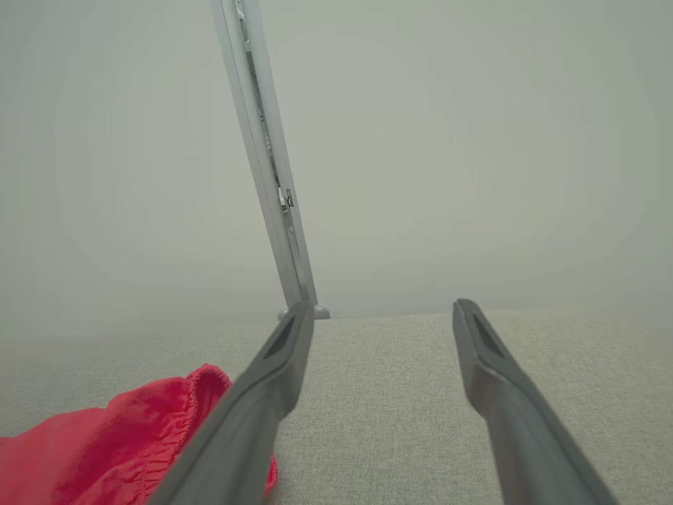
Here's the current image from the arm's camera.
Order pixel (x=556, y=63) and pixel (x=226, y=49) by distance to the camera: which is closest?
pixel (x=556, y=63)
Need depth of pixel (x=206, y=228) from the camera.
757 mm
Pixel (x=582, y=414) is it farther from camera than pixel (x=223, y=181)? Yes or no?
no
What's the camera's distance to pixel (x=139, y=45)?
662 mm
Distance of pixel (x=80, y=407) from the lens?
353 mm
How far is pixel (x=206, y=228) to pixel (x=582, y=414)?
714 mm
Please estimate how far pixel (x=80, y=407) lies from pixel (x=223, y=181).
465 mm
